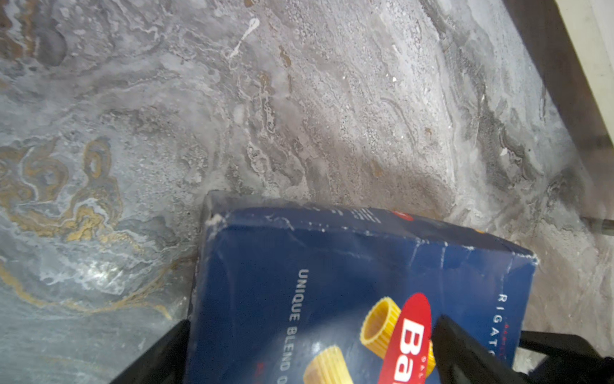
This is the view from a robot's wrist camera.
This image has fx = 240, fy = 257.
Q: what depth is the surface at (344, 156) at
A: Roughly 17.3cm from the viewpoint.
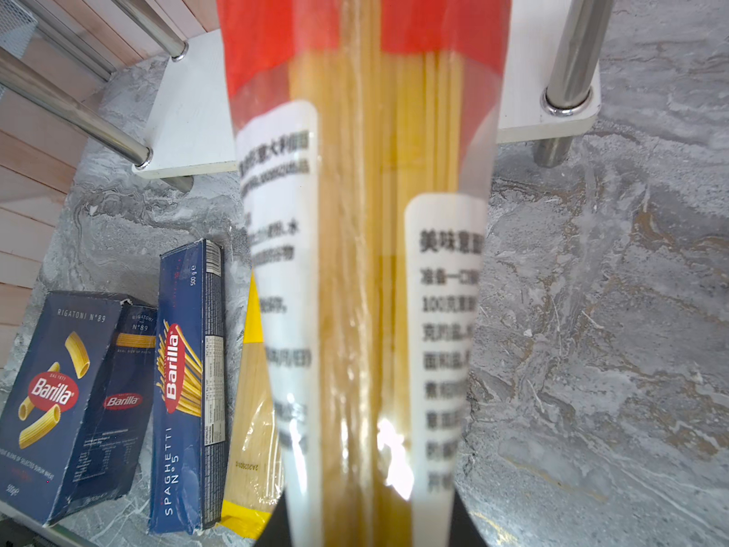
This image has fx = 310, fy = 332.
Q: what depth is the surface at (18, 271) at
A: Roughly 55.5cm from the viewpoint.
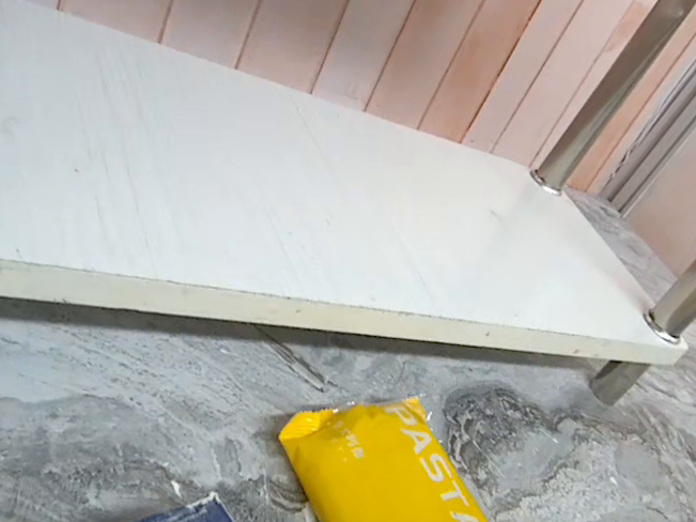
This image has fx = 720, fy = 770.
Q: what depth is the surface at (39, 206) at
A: Roughly 28.1cm from the viewpoint.
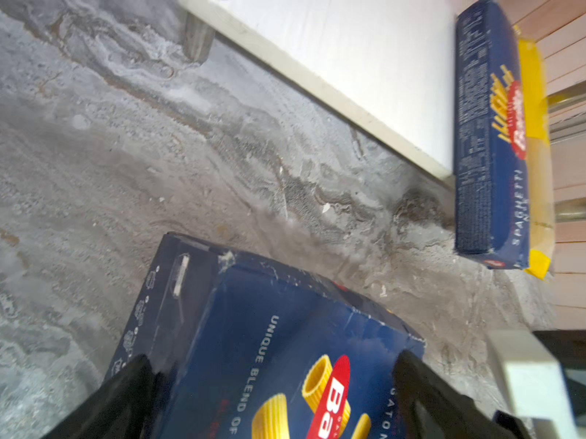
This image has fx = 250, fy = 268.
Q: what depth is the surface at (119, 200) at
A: Roughly 16.7cm from the viewpoint.
